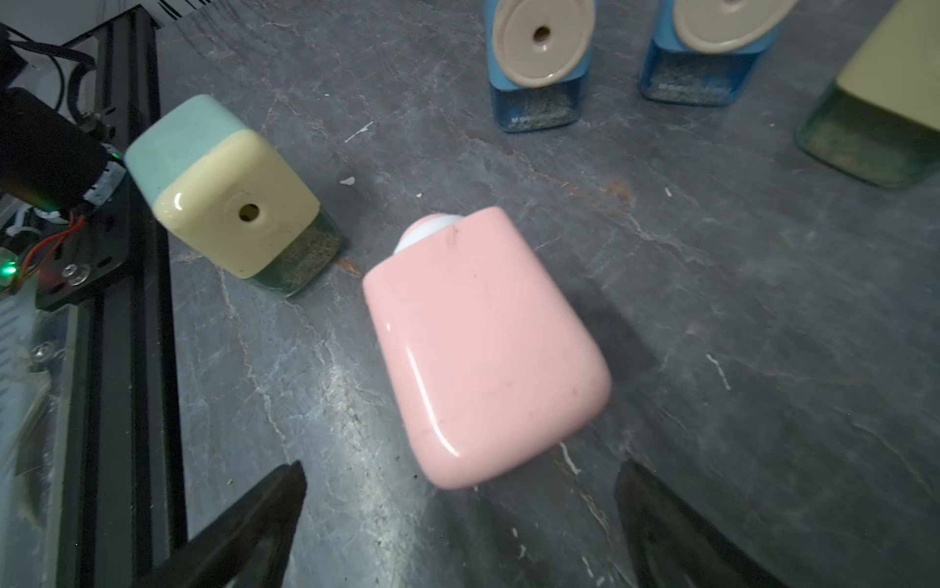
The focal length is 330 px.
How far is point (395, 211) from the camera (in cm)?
21.0
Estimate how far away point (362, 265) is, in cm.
19.8
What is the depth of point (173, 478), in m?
0.168
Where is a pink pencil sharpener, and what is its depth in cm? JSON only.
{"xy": [494, 360], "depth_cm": 8.1}
